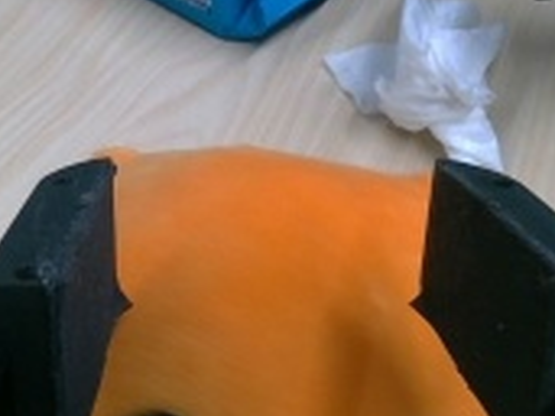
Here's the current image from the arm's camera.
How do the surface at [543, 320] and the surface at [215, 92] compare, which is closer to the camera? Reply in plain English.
The nearer one is the surface at [543, 320].

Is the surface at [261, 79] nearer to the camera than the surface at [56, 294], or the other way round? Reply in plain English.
The surface at [56, 294] is nearer.

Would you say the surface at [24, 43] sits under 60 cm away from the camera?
Yes

